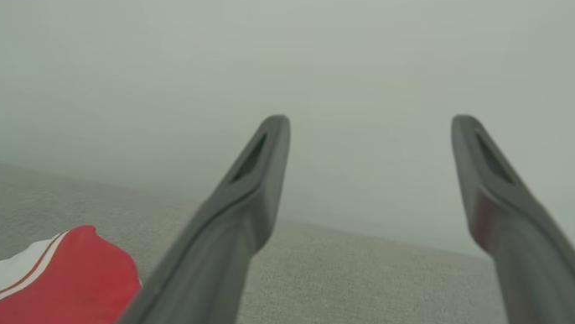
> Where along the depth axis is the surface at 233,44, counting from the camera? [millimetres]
About 647 mm from the camera.
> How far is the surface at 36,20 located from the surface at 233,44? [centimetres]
Looks like 33.9 cm.
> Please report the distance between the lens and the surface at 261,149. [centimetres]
10.1 cm.
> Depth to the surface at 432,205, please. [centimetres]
Roughly 65.1 cm.
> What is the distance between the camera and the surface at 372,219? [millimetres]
It's roughly 687 mm from the lens.
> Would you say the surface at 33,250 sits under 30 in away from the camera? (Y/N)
Y
